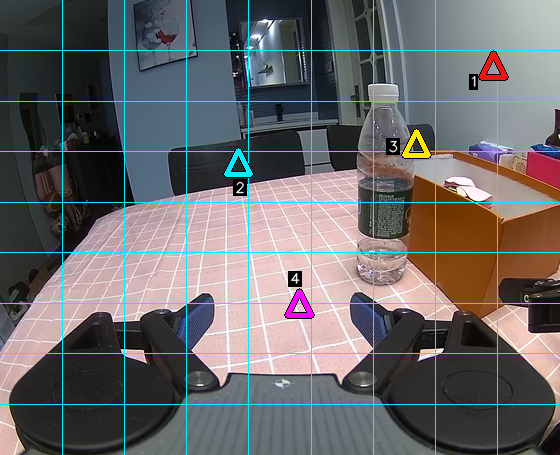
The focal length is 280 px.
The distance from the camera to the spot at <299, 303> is 307 millimeters.
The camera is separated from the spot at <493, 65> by 638 millimeters.
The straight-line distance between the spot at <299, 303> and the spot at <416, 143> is 855 millimeters.
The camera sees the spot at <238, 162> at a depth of 820 millimeters.
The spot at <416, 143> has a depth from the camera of 900 millimeters.
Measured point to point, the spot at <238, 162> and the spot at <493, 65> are 967 millimeters apart.
